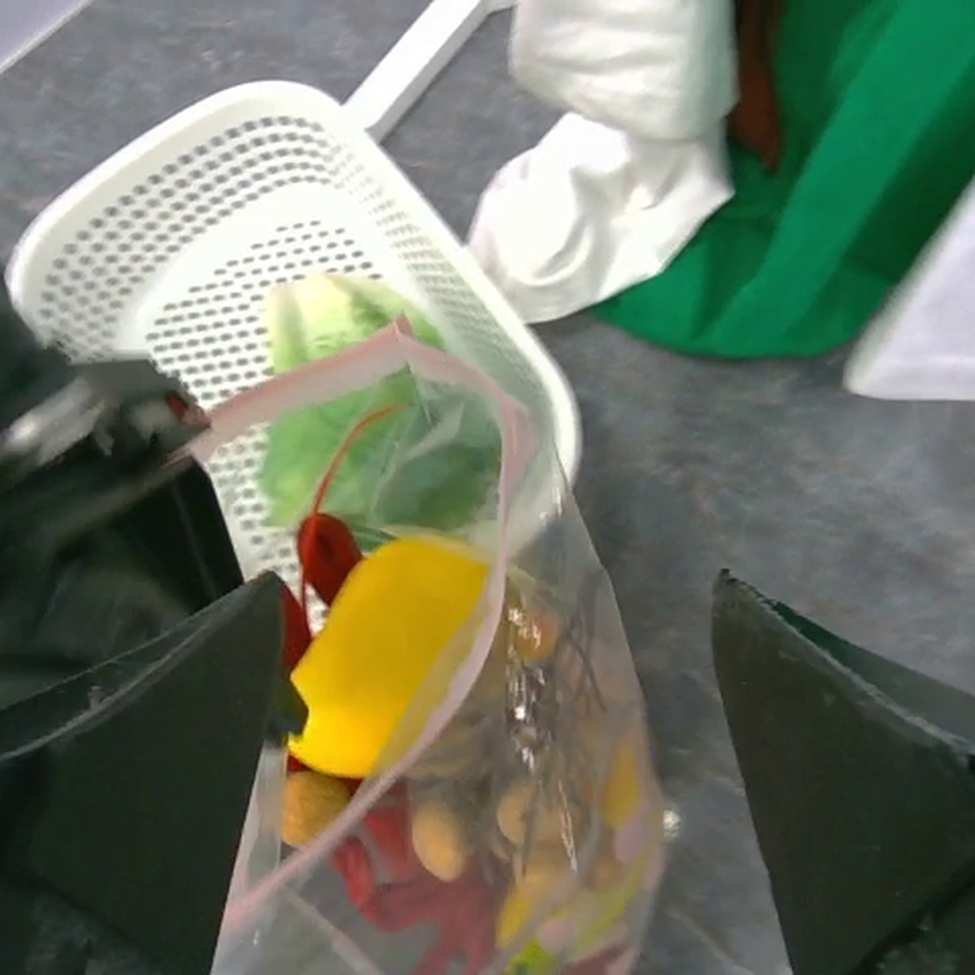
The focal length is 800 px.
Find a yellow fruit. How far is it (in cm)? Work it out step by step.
Position in the image: (403, 604)
Endpoints: (303, 762), (443, 543)
Apparent size = sqrt((443 - 303)^2 + (762 - 543)^2) = 260 px
True size: about 9.5 cm
Distance = focal length * true size / apparent size = 800 * 9.5 / 260 = 29.2 cm
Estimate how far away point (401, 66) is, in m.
0.57
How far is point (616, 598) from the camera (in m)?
0.47
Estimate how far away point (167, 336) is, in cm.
55.2
